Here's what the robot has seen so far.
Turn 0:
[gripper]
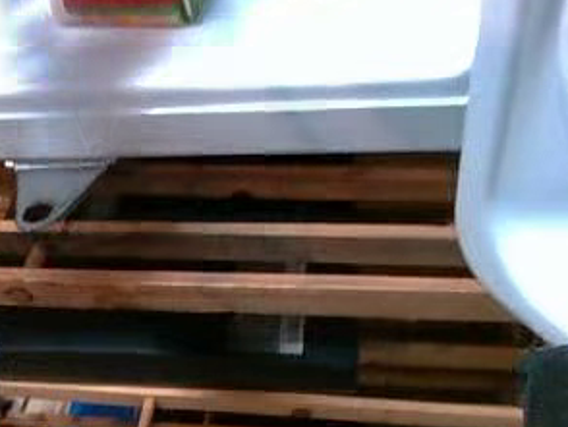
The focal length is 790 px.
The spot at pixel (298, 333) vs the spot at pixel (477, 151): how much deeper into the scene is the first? 292 mm
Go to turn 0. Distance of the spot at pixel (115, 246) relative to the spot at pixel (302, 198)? 79 mm
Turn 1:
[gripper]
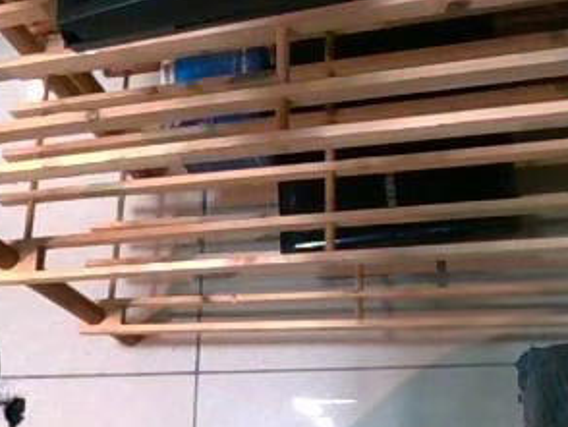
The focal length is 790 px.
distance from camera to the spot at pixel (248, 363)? 800 mm
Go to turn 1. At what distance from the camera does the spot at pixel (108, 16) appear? 439 mm
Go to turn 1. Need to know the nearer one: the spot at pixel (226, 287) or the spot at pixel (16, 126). the spot at pixel (16, 126)
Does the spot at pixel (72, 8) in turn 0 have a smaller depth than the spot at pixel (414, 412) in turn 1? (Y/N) Y
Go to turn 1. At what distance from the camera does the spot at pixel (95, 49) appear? 469 mm
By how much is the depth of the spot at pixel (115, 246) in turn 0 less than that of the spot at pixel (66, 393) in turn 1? 528 mm
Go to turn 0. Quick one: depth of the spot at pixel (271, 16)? 325 mm
